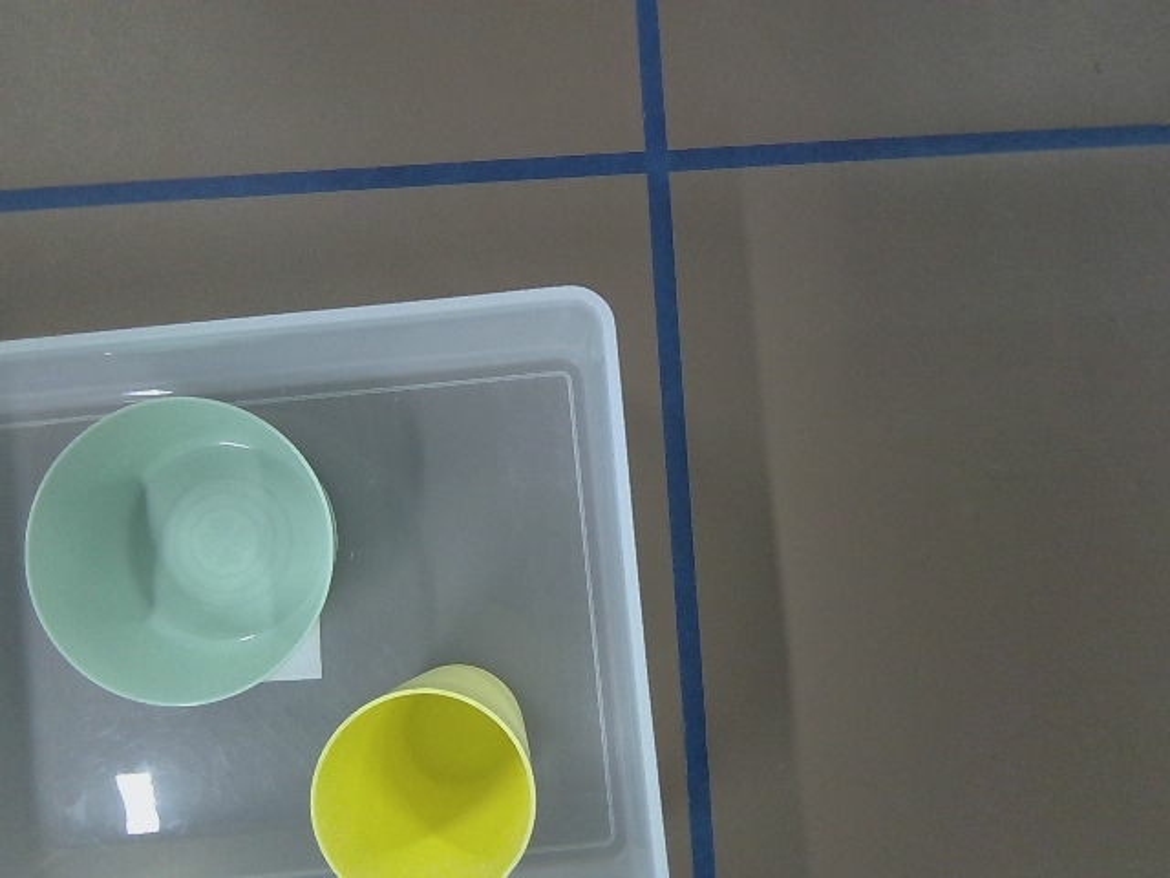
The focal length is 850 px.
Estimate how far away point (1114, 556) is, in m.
0.383
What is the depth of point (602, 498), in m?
0.377
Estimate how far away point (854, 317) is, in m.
0.384
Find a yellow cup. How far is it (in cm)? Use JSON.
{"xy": [421, 791], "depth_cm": 35.6}
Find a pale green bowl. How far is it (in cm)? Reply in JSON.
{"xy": [180, 549], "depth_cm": 37.5}
